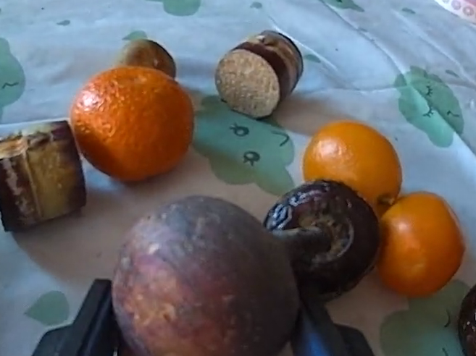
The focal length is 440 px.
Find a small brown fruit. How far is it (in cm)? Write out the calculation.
Position in the image: (145, 55)
Edge pixels: (123, 49), (174, 62)
Span in pixels = sqrt((174 - 123)^2 + (62 - 49)^2) = 53 px
True span ≈ 2.4 cm
Depth = focal length * true span / span in pixels = 440 * 2.4 / 53 = 19.9 cm
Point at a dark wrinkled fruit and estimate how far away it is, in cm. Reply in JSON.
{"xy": [324, 236], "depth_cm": 12.9}
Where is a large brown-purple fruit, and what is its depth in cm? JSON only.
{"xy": [200, 291], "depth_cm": 8.9}
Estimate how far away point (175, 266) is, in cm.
9.2
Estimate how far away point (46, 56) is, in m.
0.221
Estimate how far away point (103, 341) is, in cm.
9.4
